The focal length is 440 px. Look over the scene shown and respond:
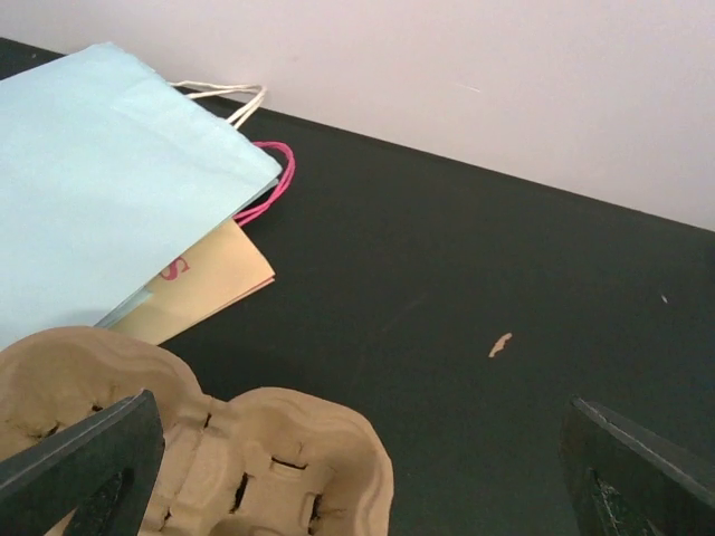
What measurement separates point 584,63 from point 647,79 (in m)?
0.083

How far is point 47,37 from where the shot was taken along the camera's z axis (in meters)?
0.430

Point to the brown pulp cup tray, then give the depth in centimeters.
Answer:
(240,463), 24.6 centimeters

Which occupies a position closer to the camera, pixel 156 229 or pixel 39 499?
pixel 39 499

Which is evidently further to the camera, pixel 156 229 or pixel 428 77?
pixel 428 77

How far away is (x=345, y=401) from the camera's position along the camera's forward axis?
329 mm

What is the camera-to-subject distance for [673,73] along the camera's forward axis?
0.484 m

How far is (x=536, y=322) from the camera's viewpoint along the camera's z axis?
1.458 feet

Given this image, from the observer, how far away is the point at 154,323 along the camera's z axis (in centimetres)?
30.8

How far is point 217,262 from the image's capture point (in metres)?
0.348

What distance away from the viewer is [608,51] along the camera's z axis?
0.461 m

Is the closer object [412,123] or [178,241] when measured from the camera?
[178,241]

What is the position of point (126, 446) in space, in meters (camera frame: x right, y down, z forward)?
(-0.044, 0.033, 0.082)

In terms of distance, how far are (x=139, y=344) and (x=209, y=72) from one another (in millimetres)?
342

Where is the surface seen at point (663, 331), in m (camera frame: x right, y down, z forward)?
(0.356, 0.071, 0.508)

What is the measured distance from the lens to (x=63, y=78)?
1.188ft

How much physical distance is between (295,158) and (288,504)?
0.326 m

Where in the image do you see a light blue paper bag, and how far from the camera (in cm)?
(101, 212), 31.1 cm

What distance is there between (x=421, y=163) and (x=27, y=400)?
0.438 meters
